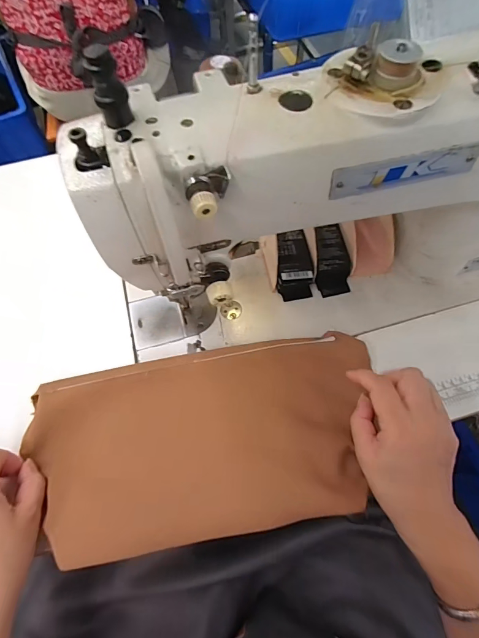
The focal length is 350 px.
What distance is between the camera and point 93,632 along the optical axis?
13.34 inches

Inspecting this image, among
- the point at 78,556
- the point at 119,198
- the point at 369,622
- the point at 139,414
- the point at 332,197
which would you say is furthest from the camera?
the point at 369,622

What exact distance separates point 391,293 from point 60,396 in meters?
0.376

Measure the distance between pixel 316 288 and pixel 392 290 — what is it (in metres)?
0.088

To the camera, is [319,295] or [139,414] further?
[319,295]

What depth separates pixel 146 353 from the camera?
0.388 meters

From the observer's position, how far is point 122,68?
0.907 meters

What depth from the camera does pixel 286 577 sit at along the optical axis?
0.415 meters

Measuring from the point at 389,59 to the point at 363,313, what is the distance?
244mm

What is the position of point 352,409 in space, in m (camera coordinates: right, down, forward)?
(0.110, 0.088, 0.340)

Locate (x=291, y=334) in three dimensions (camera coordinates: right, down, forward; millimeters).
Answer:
(59, 17, 392)

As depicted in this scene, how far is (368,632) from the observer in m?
0.383

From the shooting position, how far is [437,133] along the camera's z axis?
225 millimetres

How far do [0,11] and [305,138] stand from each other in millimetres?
1000

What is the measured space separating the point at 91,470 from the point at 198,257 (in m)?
0.216

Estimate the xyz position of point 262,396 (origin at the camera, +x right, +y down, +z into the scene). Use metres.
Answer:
(0.022, 0.076, 0.342)

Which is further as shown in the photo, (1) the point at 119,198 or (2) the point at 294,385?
(2) the point at 294,385

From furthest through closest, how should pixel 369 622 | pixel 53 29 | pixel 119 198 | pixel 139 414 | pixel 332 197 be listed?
1. pixel 53 29
2. pixel 369 622
3. pixel 139 414
4. pixel 332 197
5. pixel 119 198

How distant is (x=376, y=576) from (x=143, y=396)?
13.15 inches

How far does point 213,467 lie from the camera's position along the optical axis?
0.318 meters

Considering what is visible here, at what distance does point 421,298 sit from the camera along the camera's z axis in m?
0.400

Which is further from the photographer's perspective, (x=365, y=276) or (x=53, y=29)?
(x=53, y=29)

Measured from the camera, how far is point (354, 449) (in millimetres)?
321
